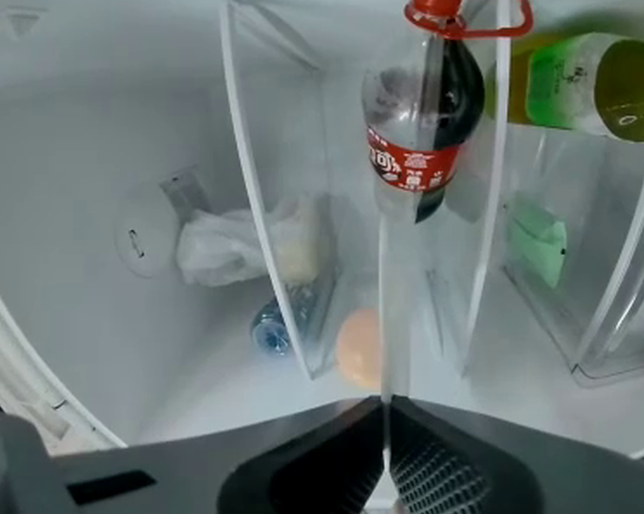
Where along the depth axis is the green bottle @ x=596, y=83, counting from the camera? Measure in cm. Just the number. 10.6
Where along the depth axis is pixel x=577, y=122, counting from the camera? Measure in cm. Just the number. 14.0
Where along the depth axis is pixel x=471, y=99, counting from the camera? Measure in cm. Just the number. 16.3
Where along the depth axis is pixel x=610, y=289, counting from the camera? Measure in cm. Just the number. 17.7
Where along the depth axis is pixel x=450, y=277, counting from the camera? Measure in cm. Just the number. 46.7
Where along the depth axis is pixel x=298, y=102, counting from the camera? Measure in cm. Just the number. 43.7
